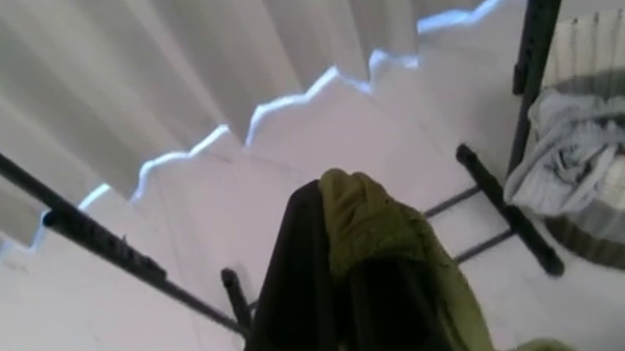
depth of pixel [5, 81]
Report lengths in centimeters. It's roughly 113.8 centimeters from the lens.
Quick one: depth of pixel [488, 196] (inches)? It's 49.7 inches away.
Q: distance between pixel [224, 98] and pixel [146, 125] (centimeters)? I'd say 25.5 centimeters.
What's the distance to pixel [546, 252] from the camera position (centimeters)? Estimated at 115.3 centimeters.
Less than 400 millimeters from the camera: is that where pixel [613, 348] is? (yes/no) no
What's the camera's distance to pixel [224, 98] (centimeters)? Roughly 144.4 centimeters.
